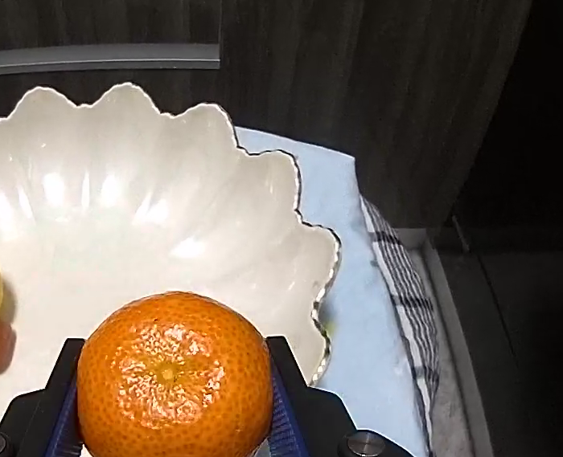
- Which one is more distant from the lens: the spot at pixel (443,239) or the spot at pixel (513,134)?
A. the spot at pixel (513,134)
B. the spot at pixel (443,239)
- B
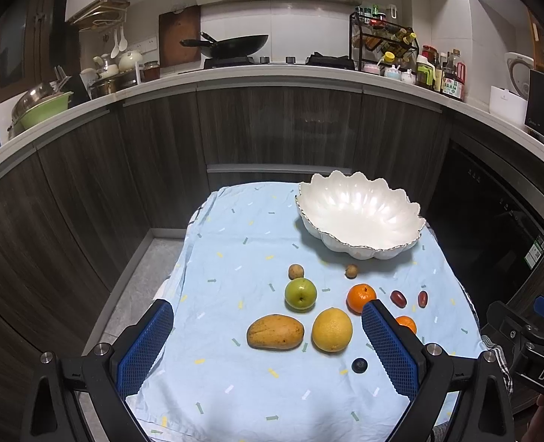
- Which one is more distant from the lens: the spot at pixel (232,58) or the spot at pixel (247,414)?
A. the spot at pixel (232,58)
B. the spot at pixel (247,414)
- A
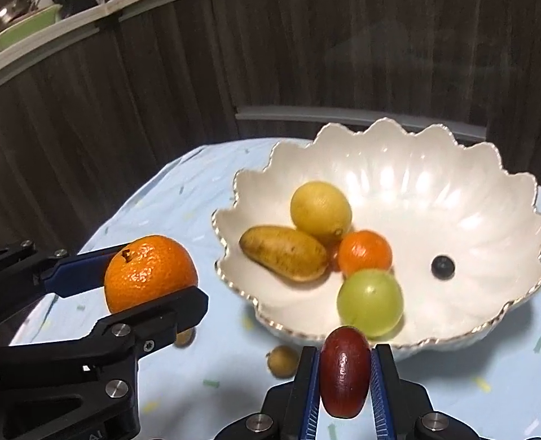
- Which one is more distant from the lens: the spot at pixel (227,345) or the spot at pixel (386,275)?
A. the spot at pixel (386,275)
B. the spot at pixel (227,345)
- B
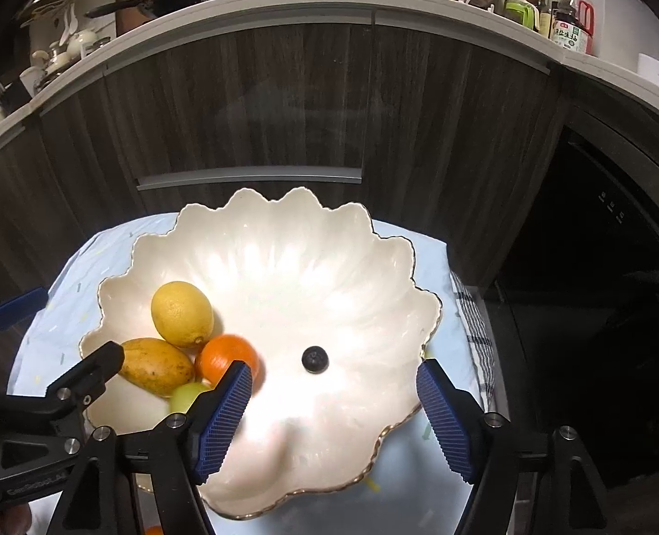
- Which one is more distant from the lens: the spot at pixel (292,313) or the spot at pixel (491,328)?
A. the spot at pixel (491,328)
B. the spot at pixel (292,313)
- A
